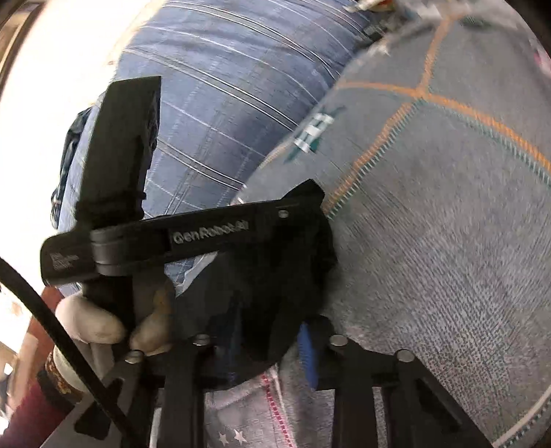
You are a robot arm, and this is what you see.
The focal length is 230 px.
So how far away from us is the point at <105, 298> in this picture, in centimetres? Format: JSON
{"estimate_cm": 8.6}
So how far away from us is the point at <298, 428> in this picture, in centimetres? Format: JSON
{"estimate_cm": 10.0}
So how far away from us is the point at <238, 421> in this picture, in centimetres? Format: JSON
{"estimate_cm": 14.2}
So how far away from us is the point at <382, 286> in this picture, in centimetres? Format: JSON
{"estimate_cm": 11.4}
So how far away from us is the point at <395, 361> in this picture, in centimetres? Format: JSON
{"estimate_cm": 6.6}
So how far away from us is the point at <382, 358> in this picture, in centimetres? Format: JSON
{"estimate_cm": 6.8}
